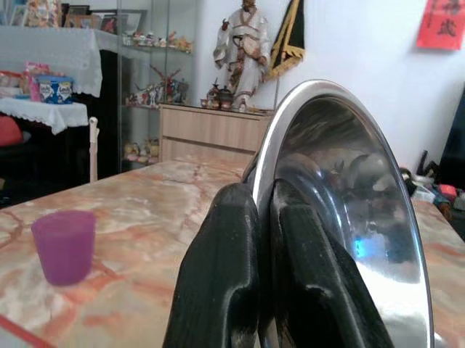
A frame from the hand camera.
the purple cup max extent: 97 millimeters
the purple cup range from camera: 354 millimeters
